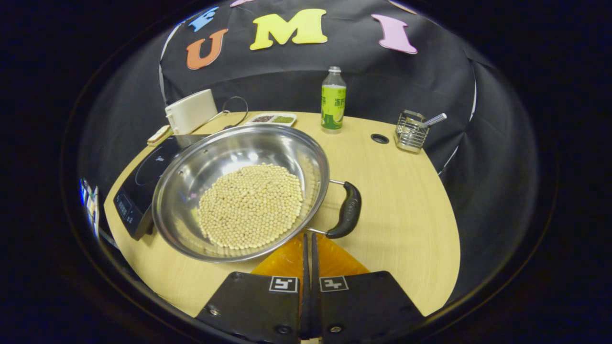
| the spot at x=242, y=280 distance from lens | 6.1 cm. |
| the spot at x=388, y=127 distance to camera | 45.9 cm. |
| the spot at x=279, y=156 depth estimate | 27.5 cm. |
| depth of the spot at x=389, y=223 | 19.8 cm. |
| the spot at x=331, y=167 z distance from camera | 30.1 cm. |
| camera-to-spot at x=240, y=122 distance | 49.3 cm. |
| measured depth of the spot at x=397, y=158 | 32.1 cm. |
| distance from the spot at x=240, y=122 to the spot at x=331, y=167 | 40.6 cm. |
